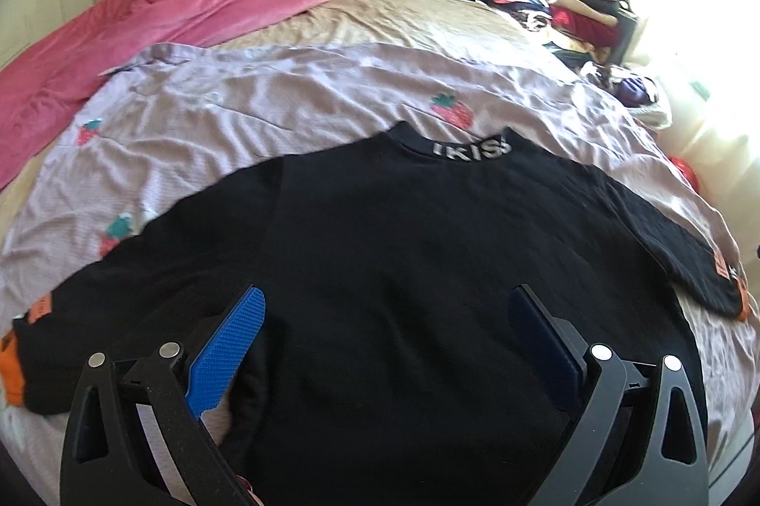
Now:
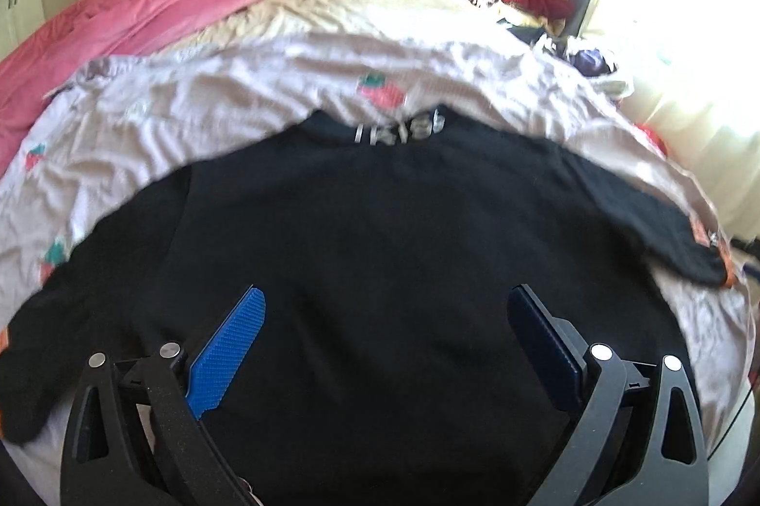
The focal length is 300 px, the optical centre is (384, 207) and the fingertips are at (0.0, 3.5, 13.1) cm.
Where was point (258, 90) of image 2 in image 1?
[340, 96]
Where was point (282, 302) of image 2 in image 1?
[374, 294]
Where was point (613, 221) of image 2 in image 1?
[647, 249]
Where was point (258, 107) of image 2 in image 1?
[340, 113]
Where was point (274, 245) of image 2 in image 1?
[367, 242]
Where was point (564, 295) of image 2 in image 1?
[601, 312]
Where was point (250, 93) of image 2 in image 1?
[333, 99]
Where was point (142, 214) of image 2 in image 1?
[229, 201]
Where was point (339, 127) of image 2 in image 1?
[419, 141]
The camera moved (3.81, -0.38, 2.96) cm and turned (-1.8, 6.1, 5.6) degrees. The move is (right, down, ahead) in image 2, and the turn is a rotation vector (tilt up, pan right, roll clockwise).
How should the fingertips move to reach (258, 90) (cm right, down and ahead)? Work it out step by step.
Match in image 1: (340, 96)
Lens distortion: too large to triangulate
Depth by eye ≈ 28.8 cm
Right of the camera ≈ -13.7 cm
Down from the camera ≈ -12.8 cm
Offset = (right, down, depth) - fingertips = (-13.7, -12.8, 28.8) - (0.0, 3.5, 13.1) = (-13.7, -16.3, 15.7) cm
If I closed now, would that point be between the fingertips? no
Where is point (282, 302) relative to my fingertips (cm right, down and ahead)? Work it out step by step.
Match in image 1: (374, 294)
Lens distortion: too large to triangulate
Depth by eye ≈ 16.2 cm
Right of the camera ≈ -6.0 cm
Down from the camera ≈ 5.6 cm
Offset = (right, down, depth) - fingertips = (-6.0, 5.6, 16.2) - (0.0, 3.5, 13.1) = (-6.0, 2.1, 3.1) cm
If I closed now, would that point be between the fingertips? no
